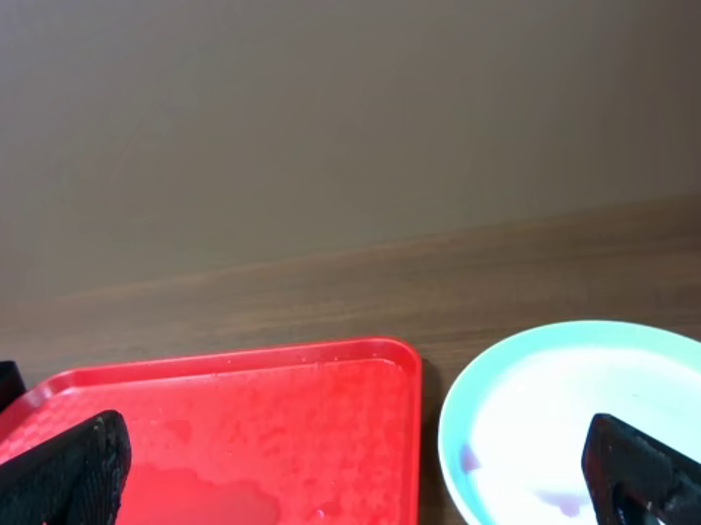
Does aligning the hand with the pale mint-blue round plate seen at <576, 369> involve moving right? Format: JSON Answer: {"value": true}
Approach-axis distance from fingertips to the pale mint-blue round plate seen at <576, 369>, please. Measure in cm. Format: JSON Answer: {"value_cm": 19.4}
